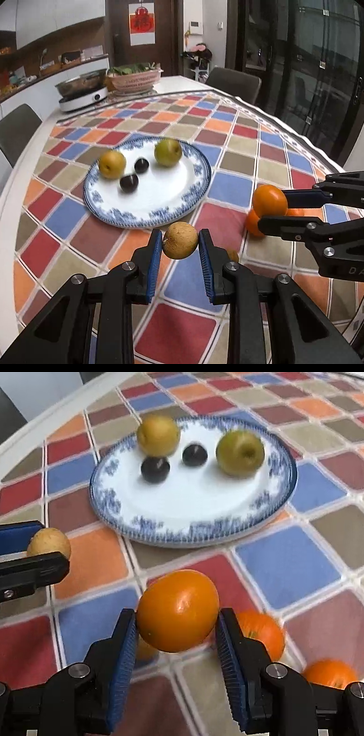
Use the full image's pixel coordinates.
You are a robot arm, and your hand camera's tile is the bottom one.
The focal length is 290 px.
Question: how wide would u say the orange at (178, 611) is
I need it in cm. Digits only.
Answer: 3.4

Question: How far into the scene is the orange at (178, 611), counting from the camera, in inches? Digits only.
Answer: 4.2

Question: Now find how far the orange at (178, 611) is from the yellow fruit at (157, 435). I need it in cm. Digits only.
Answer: 24.1

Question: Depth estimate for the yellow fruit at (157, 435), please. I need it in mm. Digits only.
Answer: 301

